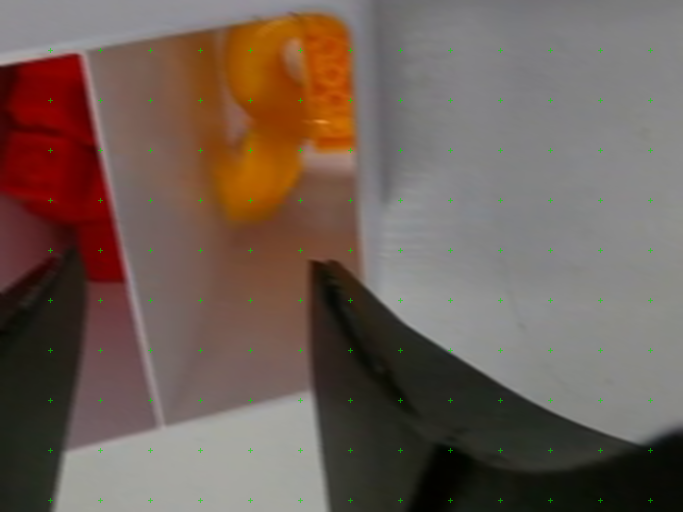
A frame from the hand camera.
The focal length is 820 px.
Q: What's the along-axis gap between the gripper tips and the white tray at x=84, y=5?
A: Roughly 2.4 in
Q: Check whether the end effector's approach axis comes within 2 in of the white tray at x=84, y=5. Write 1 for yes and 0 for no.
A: 1
